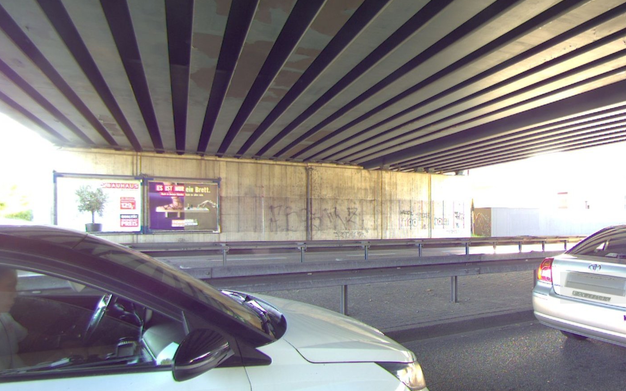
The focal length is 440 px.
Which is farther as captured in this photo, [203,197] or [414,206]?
[414,206]

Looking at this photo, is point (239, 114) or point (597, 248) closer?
point (597, 248)

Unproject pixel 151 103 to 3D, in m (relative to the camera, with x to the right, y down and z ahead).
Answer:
(-5.35, -2.96, 15.66)

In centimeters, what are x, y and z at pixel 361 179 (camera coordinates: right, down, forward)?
(327, -104, 2946)

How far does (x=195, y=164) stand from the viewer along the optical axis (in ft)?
82.4

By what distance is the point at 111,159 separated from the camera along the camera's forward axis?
925 inches

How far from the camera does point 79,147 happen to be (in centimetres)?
2301

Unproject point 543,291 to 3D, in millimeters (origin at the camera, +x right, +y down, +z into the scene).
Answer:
(2518, 1006, 4552)

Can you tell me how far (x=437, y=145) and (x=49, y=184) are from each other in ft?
63.8

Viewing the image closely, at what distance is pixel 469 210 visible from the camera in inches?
1345

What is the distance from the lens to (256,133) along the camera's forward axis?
68.9 feet

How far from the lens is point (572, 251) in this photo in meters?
4.52

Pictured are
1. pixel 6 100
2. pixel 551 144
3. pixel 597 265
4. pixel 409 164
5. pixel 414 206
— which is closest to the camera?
pixel 597 265

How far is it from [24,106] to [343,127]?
37.7ft

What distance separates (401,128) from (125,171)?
46.6 ft

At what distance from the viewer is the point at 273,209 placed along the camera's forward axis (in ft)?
88.2

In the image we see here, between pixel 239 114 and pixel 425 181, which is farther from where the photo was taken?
pixel 425 181

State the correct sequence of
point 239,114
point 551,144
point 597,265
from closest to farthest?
point 597,265 → point 239,114 → point 551,144

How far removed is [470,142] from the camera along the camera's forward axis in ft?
74.1

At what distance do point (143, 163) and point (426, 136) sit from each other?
14.6 meters

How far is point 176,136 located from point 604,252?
78.7ft

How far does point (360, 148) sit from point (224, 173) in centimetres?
783

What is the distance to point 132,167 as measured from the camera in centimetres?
2389
